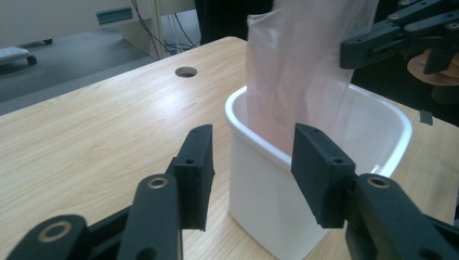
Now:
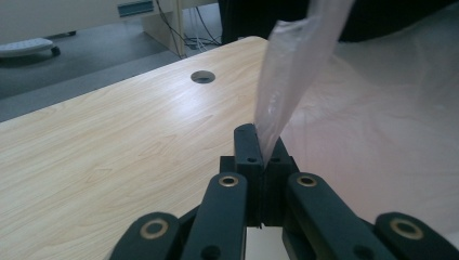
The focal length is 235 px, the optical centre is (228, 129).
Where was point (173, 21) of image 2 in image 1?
[153, 27]
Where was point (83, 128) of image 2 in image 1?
[80, 117]
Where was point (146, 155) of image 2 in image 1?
[140, 136]
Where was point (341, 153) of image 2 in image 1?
hidden
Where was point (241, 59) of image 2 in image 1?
[220, 56]
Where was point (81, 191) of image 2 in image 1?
[85, 166]
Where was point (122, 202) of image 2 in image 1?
[123, 173]
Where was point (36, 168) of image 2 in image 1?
[40, 151]
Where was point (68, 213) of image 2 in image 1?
[75, 184]
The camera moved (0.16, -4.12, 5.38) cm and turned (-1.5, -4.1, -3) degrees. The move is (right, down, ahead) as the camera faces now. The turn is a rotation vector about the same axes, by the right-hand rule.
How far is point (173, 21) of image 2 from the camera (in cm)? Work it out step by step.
Match in image 1: (153, 27)
Lens distortion: small
With the camera's turn undone = (153, 27) rotated by (1.5, 4.1, 3) degrees = (176, 18)
Disparity in x = 176 - 173 = 3 px, too small to triangulate
Depth by eye ≈ 153.3 cm
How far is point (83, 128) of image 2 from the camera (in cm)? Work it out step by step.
Match in image 1: (80, 117)
Lens distortion: small
With the camera's turn undone = (80, 117) rotated by (1.5, 4.1, 3) degrees = (103, 104)
Disparity in y = 104 - 128 = -24 px
Pixels from centre = 104 - 129 = -25 px
Depth = (focal length × move down - pixels from centre × move ahead) / disparity = (235 × (-4.12) - (-25) × 5.38) / (-24) = (-968.2 - (-134.5)) / (-24) = -833.7 / (-24) = 34.7 cm
